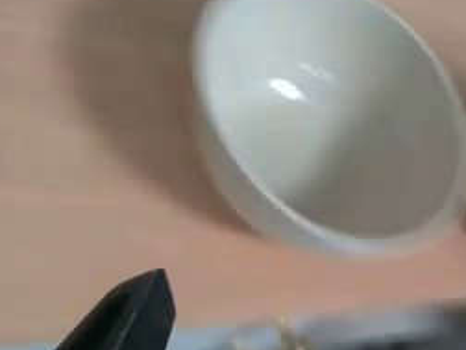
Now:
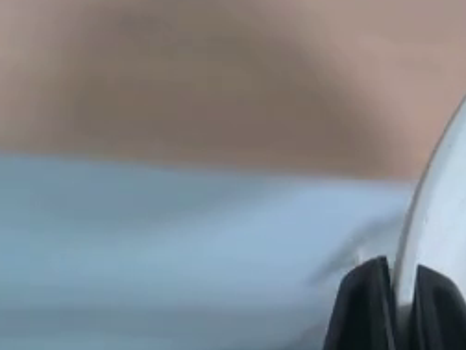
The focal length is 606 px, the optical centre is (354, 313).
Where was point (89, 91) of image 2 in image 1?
out of view
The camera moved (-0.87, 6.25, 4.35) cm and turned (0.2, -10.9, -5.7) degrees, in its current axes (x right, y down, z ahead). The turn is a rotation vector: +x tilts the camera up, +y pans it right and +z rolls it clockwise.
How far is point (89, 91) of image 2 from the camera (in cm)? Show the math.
In image 1: out of view, so can't triangulate
Depth ≈ 23.0 cm
